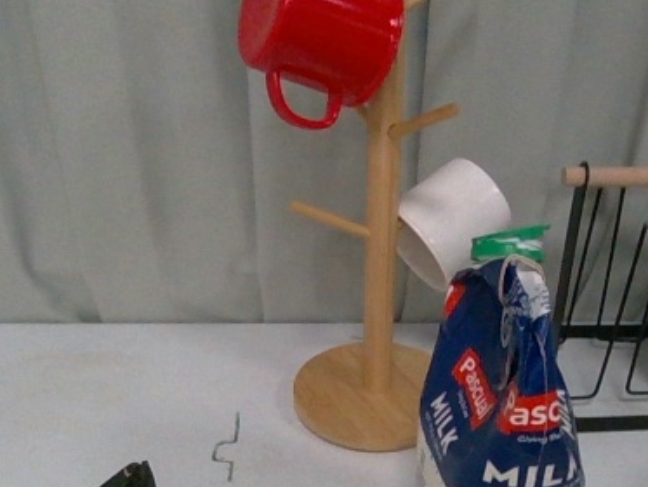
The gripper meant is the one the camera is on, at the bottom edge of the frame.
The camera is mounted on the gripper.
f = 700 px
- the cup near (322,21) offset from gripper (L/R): Left by 1.2 inches.
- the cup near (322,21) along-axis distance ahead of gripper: 12.1 inches.
